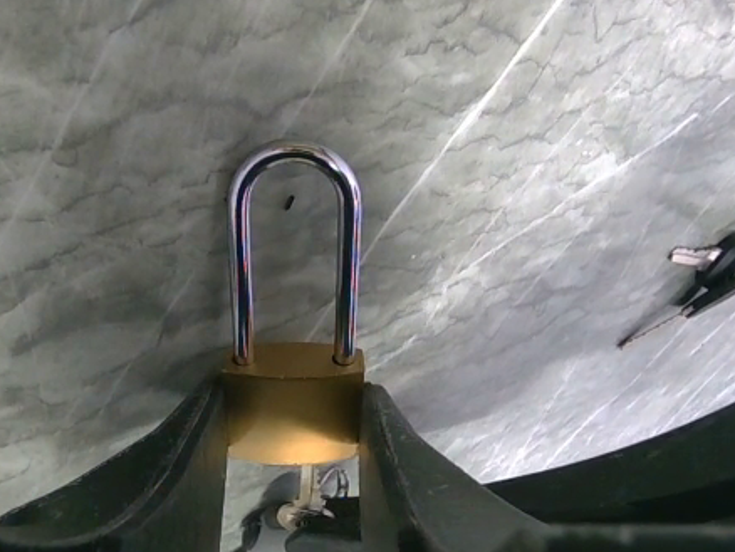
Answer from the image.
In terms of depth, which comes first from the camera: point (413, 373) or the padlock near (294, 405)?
The padlock near (294, 405)

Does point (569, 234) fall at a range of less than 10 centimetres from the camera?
No

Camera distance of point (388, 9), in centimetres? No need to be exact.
12 centimetres

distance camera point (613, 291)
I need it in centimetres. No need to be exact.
25 centimetres

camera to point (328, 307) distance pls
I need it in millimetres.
155 millimetres

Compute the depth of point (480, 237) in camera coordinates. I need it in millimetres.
174 millimetres

